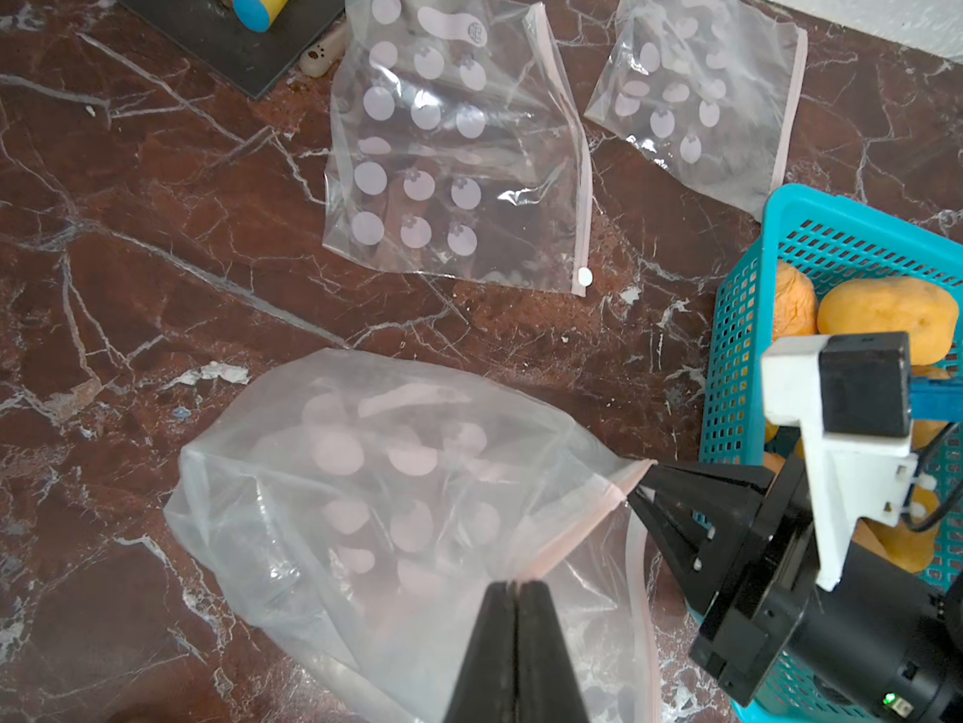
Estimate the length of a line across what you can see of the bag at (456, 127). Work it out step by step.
Real size ~ 21.9 cm
Edge pixels: (330, 112), (587, 144)
Size in pixels = sqrt((587 - 330)**2 + (144 - 112)**2) = 259 px
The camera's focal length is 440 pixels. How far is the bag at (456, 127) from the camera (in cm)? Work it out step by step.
Depth = focal length * real size / size in pixels = 440 * 21.9 / 259 = 37.2 cm
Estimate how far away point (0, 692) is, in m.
0.260
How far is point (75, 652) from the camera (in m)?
0.271
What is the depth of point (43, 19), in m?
0.332
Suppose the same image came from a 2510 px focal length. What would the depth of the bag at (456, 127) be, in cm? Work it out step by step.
Depth = focal length * real size / size in pixels = 2510 * 21.9 / 259 = 212.2 cm
